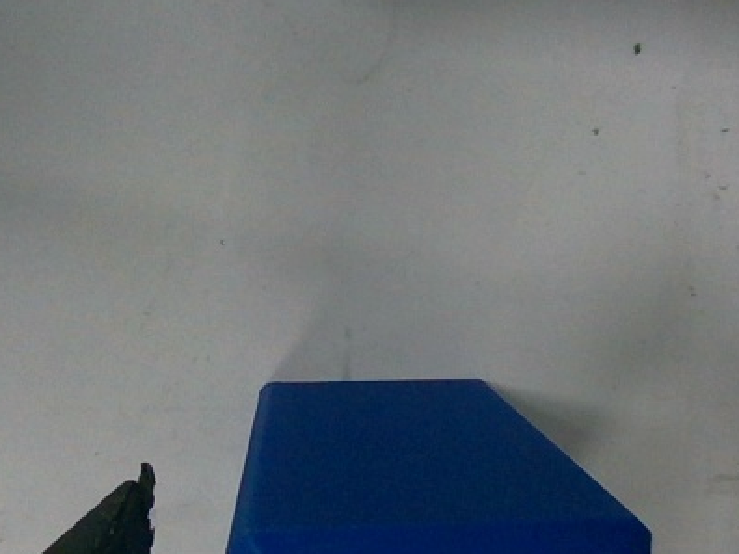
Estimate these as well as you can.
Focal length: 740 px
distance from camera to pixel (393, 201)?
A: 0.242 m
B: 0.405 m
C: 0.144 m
C: 0.144 m
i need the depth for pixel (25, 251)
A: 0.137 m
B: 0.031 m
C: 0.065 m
A: 0.137 m
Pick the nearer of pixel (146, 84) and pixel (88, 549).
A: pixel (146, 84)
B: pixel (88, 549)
B: pixel (88, 549)
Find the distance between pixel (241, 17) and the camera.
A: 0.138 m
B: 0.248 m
A: 0.138 m
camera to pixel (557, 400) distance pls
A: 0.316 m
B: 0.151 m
B: 0.151 m
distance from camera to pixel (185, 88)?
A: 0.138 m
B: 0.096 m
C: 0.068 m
A: 0.138 m
